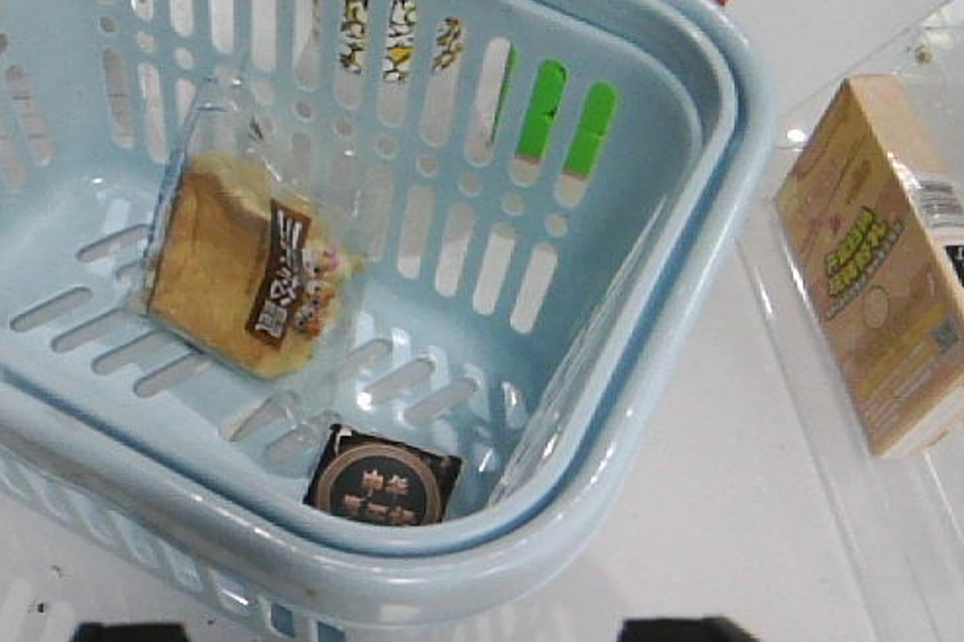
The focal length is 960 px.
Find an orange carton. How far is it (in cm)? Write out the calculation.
Position in the image: (896, 269)
Edges: (829, 106), (960, 419)
Span in pixels = sqrt((960 - 829)**2 + (419 - 106)**2) = 339 px
Actual span ~ 15.8 cm
Distance from the camera = focal length * actual span / span in pixels = 960 * 15.8 / 339 = 44.7 cm
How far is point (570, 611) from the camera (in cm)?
39.7
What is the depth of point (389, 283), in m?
0.45
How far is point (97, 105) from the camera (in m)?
0.45
